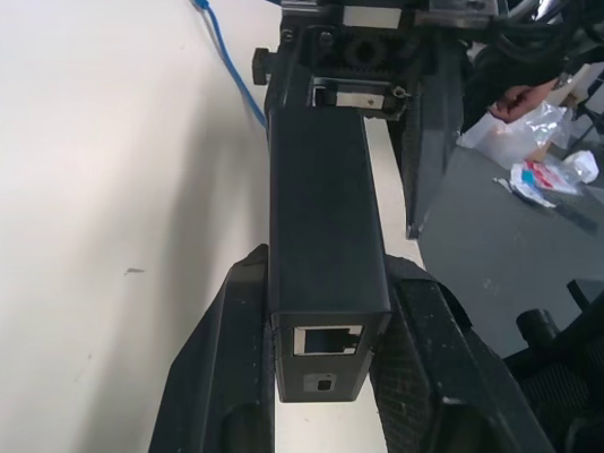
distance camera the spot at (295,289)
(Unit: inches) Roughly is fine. Looks like 3in.
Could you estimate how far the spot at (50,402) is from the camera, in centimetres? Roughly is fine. It's about 15cm away.
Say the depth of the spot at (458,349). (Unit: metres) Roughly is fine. It's 0.07m away.
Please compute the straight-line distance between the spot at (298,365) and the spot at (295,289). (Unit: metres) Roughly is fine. Roughly 0.02m.
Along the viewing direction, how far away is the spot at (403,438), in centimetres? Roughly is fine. The camera is 7cm from the spot at (403,438).
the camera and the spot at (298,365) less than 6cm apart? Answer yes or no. no
